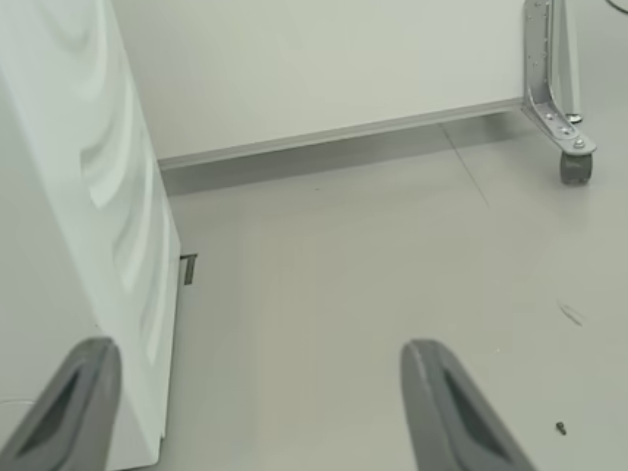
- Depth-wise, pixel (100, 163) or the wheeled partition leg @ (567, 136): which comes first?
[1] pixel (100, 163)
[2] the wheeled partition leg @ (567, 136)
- 1
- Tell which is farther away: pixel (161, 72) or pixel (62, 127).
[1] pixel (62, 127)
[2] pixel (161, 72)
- 2
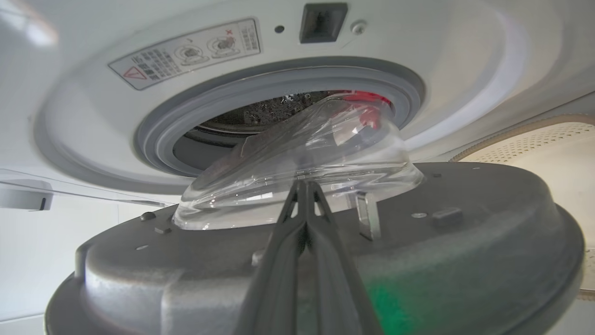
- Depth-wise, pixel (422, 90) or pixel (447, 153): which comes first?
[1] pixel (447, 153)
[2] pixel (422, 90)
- 2
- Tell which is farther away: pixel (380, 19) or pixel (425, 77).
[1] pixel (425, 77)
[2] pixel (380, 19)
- 1
